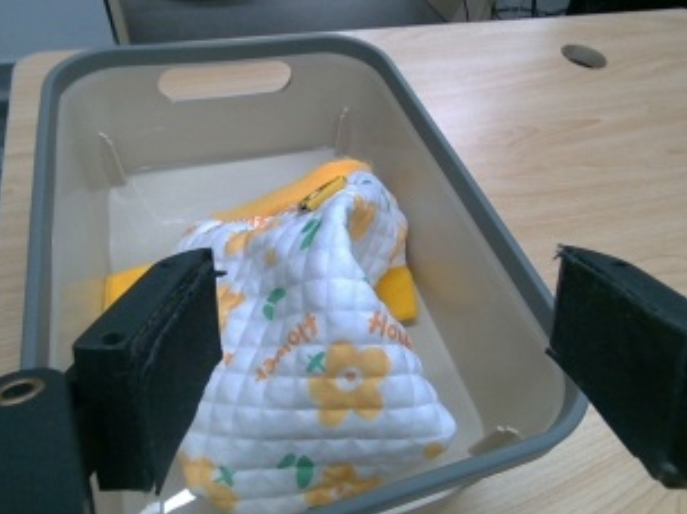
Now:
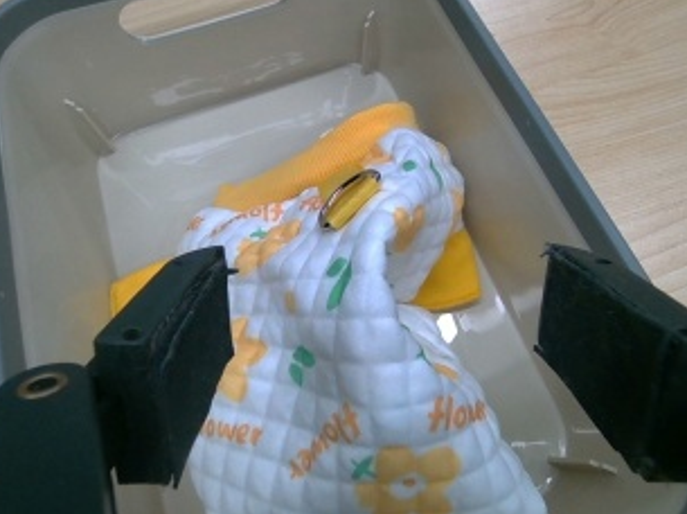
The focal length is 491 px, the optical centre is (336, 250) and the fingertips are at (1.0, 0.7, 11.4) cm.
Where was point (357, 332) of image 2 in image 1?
[321, 258]
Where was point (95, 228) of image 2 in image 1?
[100, 233]
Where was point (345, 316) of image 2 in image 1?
[314, 249]
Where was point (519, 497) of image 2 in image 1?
[434, 408]
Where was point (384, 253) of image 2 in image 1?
[345, 214]
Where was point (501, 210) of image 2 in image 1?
[438, 254]
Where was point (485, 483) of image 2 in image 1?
[408, 386]
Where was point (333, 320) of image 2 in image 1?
[304, 255]
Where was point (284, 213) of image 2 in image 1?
[267, 221]
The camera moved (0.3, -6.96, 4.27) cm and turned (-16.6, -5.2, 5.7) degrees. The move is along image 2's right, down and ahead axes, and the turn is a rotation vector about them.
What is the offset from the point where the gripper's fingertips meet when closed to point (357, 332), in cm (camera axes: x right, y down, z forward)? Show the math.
In image 1: (321, 258)
Lens distortion: small
Corrected for the turn = (321, 258) rotated by (16.6, 5.2, -5.7) degrees = (360, 112)
Disparity in y = 112 − 332 = -220 px
Pixels from centre = 112 − 250 = -138 px
Depth = (focal length × move down − pixels from centre × move ahead) ÷ disparity = (491 × (-6.96) − (-138) × 4.27) ÷ (-220) = (-3417.36 − (-589.26)) ÷ (-220) = -2828.1 ÷ (-220) = 12.9 cm
Right of the camera = (x − centre x) × depth ÷ focal length = (357 − 336) × 12.9 ÷ 491 = 0.6 cm
Down from the camera = (y − centre y) × depth ÷ focal length = (332 − 250) × 12.9 ÷ 491 = 2.2 cm
From the fingertips = (right, down, depth) − fingertips = (0.6, 2.2, 12.9) − (1.0, 0.7, 11.4) = (-0.4, 1.5, 1.5) cm
Between the fingers? no
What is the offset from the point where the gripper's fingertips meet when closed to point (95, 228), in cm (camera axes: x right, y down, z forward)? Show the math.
In image 1: (100, 233)
Lens distortion: small
Corrected for the turn = (100, 233) rotated by (16.6, 5.2, -5.7) degrees = (136, 111)
Disparity in y = 111 − 228 = -117 px
Pixels from centre = 111 − 250 = -139 px
Depth = (focal length × move down − pixels from centre × move ahead) ÷ disparity = (491 × (-6.96) − (-139) × 4.27) ÷ (-117) = (-3417.36 − (-593.53)) ÷ (-117) = -2823.83 ÷ (-117) = 24.1 cm
Right of the camera = (x − centre x) × depth ÷ focal length = (95 − 336) × 24.1 ÷ 491 = -11.8 cm
Down from the camera = (y − centre y) × depth ÷ focal length = (228 − 250) × 24.1 ÷ 491 = -1.1 cm
From the fingertips = (right, down, depth) − fingertips = (-11.8, -1.1, 24.1) − (1.0, 0.7, 11.4) = (-12.8, -1.8, 12.7) cm
Between the fingers? no
